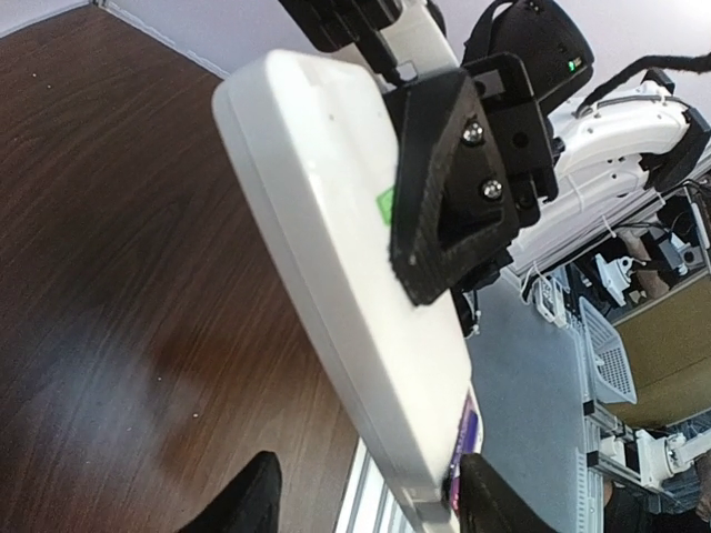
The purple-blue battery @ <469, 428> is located 3.8 centimeters from the end effector's fingertips.
